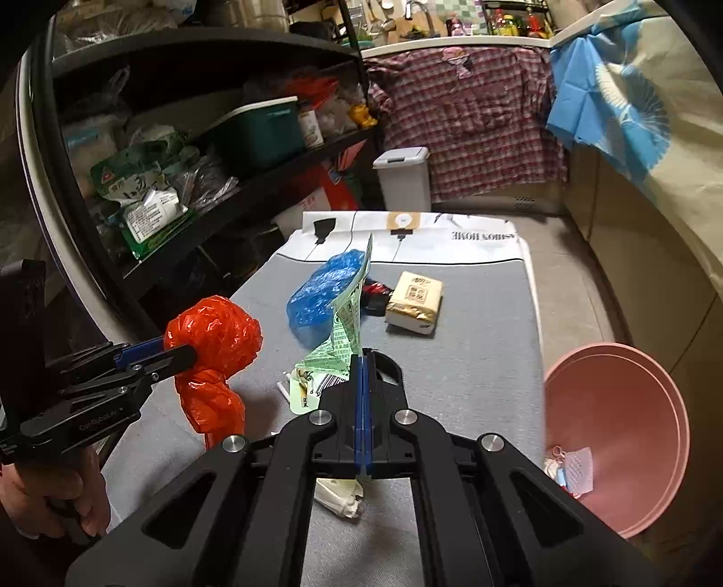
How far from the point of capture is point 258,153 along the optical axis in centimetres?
53.4

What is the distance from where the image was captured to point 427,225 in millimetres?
467

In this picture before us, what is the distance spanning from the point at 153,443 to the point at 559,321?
0.897m

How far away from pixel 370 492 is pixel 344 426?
0.526 feet

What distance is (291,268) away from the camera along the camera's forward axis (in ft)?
1.566

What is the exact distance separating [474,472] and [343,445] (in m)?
0.037

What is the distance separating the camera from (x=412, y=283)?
325 millimetres

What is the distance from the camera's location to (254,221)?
0.685m

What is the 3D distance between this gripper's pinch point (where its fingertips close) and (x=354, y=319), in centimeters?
2.6

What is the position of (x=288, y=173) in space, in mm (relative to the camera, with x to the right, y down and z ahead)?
(-168, -286, 589)

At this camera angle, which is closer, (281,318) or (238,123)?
(281,318)

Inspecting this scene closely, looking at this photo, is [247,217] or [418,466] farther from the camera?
[247,217]

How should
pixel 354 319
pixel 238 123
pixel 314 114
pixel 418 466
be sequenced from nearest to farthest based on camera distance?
pixel 418 466, pixel 354 319, pixel 238 123, pixel 314 114

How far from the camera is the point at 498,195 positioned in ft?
3.632

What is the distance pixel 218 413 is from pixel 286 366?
135mm

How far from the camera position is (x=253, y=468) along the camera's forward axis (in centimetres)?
6.1

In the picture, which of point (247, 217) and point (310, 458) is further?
point (247, 217)

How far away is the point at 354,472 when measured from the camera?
6.2 centimetres

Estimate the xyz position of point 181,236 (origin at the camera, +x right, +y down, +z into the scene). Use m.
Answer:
(-0.280, -0.093, 0.362)

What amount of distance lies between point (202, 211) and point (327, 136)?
2.100ft

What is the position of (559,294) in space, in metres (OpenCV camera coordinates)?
(0.606, -0.005, 0.690)

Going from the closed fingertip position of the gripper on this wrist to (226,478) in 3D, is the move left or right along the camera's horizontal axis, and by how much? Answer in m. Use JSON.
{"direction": "left", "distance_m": 0.033}

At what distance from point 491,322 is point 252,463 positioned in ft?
0.932

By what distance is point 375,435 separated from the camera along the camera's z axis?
0.231ft

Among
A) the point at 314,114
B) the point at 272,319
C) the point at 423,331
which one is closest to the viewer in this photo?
the point at 423,331

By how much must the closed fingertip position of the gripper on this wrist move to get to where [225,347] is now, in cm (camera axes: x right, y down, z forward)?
(-10.4, 0.3, 6.2)

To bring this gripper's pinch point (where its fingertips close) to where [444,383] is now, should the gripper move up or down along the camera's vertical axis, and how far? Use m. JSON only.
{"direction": "down", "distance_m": 0.047}
